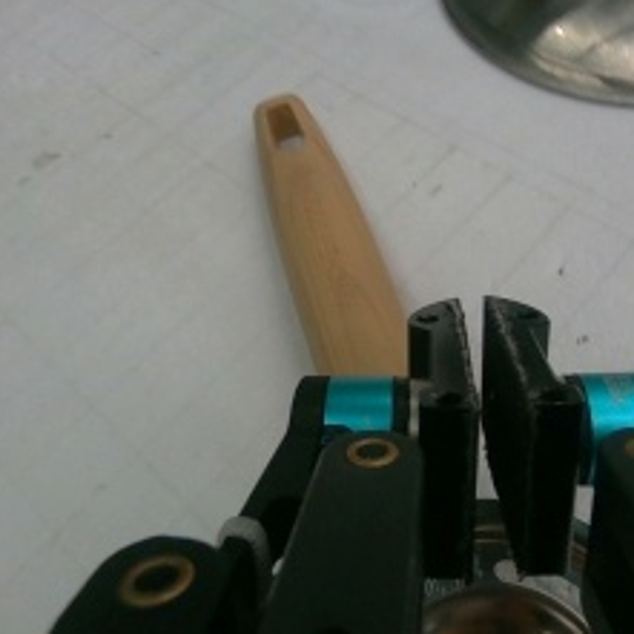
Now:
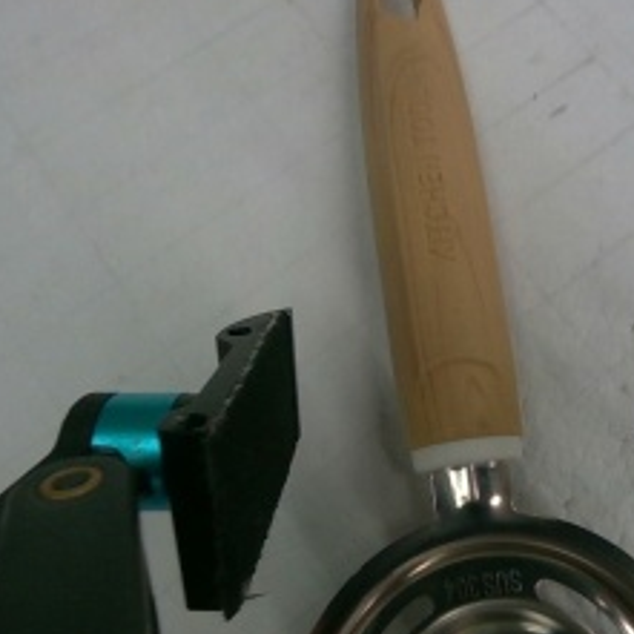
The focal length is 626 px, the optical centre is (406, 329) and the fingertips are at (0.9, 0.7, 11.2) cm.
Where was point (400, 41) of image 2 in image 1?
[291, 165]
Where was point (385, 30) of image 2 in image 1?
[279, 161]
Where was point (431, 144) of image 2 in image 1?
[325, 228]
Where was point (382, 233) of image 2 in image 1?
[301, 306]
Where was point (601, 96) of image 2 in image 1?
[467, 171]
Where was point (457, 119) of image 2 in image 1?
[346, 206]
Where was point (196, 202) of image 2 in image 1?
[152, 328]
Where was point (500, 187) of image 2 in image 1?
[401, 256]
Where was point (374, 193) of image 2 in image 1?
[289, 277]
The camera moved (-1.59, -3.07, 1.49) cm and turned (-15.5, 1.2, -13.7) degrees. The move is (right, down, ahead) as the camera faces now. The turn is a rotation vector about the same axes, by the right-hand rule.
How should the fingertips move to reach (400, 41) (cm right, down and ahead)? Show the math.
Match in image 1: (291, 165)
Lens distortion: small
With the camera's turn undone = (291, 165) rotated by (15.5, -1.2, 13.7) degrees = (332, -63)
Shift in y = -63 - 41 = -104 px
Pixels from centre = -63 - 329 = -392 px
Depth = (focal length * move down - pixels from centre * move ahead) / shift = (626 * (-3.07) - (-392) * 1.49) / (-104) = (-1921.82 - (-584.08)) / (-104) = -1337.74 / (-104) = 12.9 cm
Right of the camera = (x - centre x) * depth / focal length = (400 - 406) * 12.9 / 626 = -0.1 cm
Down from the camera = (y - centre y) * depth / focal length = (41 - 329) * 12.9 / 626 = -5.9 cm
Offset = (right, down, depth) - fingertips = (-0.1, -5.9, 12.9) - (0.9, 0.7, 11.2) = (-1.0, -6.6, 1.7) cm
Is that point where the fingertips would close? no
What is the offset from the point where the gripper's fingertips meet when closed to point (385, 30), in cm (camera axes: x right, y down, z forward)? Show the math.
Match in image 1: (279, 161)
Lens distortion: small
With the camera's turn undone = (279, 161) rotated by (15.5, -1.2, 13.7) degrees = (319, -72)
Shift in y = -72 - 30 = -102 px
Pixels from centre = -72 - 329 = -401 px
Depth = (focal length * move down - pixels from centre * move ahead) / shift = (626 * (-3.07) - (-401) * 1.49) / (-102) = (-1921.82 - (-597.49)) / (-102) = -1324.33 / (-102) = 13.0 cm
Right of the camera = (x - centre x) * depth / focal length = (385 - 406) * 13.0 / 626 = -0.4 cm
Down from the camera = (y - centre y) * depth / focal length = (30 - 329) * 13.0 / 626 = -6.2 cm
Offset = (right, down, depth) - fingertips = (-0.4, -6.2, 13.0) - (0.9, 0.7, 11.2) = (-1.3, -6.9, 1.8) cm
Is that point where the fingertips would close? no
